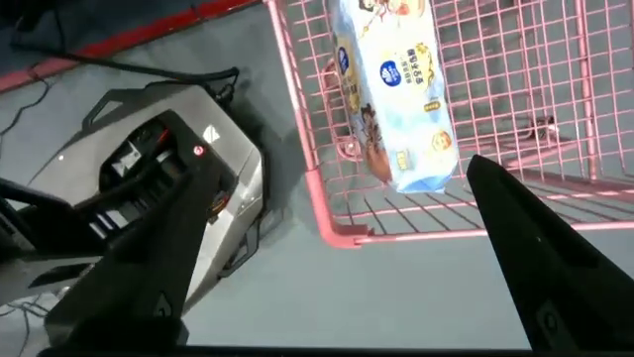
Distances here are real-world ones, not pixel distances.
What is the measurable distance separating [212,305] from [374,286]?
0.599 m

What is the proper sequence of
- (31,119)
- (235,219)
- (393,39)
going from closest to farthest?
(393,39) → (235,219) → (31,119)

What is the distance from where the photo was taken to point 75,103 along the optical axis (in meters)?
1.154

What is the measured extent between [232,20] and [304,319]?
101.3cm

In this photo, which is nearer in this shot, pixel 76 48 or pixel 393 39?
pixel 393 39

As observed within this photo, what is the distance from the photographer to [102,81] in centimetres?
111.3

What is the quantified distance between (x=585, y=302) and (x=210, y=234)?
89.3cm

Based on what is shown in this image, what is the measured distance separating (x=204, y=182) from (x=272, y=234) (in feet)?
3.225

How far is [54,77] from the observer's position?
3.731 ft

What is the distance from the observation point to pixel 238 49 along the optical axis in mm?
999

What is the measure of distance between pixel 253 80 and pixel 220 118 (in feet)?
0.790

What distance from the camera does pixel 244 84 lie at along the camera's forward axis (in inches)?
39.66

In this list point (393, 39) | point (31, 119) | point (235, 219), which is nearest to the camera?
point (393, 39)

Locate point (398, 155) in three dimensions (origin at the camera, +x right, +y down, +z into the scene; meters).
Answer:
(0.082, -0.025, 0.307)

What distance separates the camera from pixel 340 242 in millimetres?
323

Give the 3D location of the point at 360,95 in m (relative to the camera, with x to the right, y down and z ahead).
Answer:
(0.049, -0.086, 0.327)

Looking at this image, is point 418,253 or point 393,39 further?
point 418,253

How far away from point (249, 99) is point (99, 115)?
41.6 centimetres

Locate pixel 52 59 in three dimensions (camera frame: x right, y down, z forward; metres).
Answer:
(-0.864, -0.407, 1.090)

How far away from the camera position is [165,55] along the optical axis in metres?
1.029

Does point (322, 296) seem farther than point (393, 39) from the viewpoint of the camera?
Yes

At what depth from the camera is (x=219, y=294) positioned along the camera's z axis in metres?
1.182

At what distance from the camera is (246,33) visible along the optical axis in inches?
38.85
